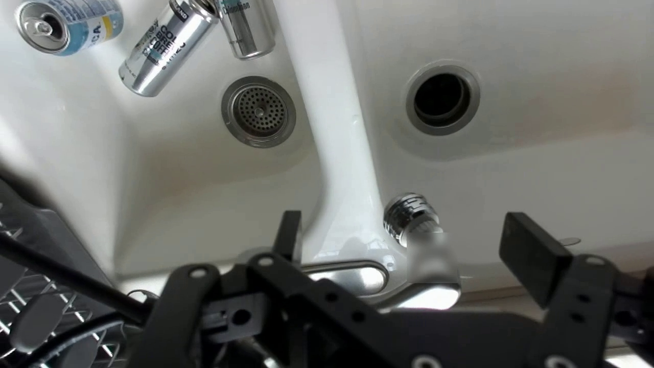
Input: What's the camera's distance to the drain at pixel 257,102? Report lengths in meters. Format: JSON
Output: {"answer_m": 0.577}
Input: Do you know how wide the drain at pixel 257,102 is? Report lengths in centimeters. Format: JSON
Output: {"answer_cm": 11.4}
